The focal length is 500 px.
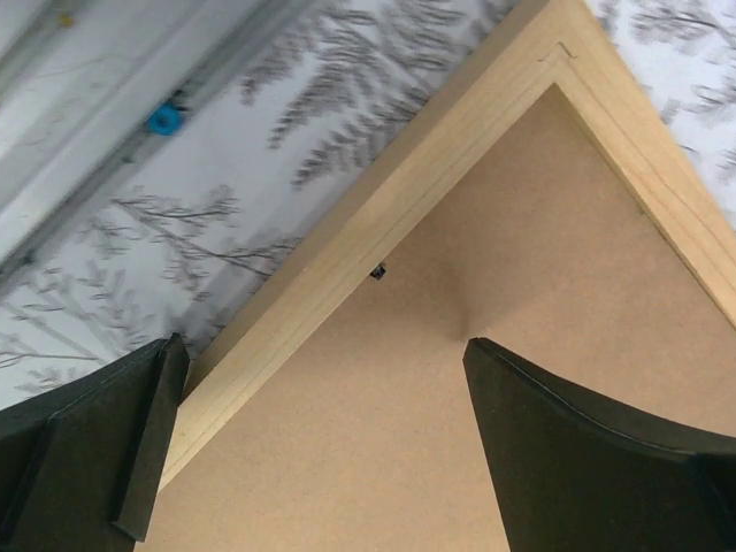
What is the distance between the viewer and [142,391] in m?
0.112

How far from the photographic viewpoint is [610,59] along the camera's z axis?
129 millimetres

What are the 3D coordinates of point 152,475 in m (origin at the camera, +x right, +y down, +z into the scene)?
(-0.054, 0.050, 0.118)

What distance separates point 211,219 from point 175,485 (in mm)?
94

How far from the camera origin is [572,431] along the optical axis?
0.087m

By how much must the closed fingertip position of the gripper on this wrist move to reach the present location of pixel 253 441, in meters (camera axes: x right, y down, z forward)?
(-0.025, 0.035, 0.015)

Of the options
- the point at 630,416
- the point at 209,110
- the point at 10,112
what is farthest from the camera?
the point at 10,112

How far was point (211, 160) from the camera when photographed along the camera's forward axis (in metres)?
0.125

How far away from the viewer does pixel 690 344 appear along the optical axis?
0.182m

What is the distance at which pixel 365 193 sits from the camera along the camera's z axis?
0.431 feet

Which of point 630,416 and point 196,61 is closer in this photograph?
point 630,416

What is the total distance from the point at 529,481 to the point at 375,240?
69 millimetres

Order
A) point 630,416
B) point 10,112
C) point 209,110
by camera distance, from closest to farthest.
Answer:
point 630,416 → point 209,110 → point 10,112

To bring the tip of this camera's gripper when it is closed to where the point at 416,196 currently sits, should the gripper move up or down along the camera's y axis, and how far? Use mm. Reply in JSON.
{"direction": "up", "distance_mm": 41}

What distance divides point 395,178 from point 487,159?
0.096ft

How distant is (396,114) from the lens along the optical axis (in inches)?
5.17

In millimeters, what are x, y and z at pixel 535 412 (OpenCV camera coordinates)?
(34, 28, 102)

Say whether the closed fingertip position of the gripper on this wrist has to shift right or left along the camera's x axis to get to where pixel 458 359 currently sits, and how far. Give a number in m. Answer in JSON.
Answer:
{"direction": "right", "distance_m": 0.043}

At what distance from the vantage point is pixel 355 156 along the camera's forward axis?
0.134 meters

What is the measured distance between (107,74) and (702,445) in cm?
17.1

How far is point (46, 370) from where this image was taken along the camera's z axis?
140mm

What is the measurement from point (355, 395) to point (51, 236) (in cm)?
10.7

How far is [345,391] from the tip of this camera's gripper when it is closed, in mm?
24

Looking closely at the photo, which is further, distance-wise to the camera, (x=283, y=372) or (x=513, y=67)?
(x=283, y=372)

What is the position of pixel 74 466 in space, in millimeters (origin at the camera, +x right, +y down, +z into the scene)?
(-51, 33, 81)

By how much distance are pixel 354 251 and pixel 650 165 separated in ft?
0.285

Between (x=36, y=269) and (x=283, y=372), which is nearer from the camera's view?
(x=36, y=269)
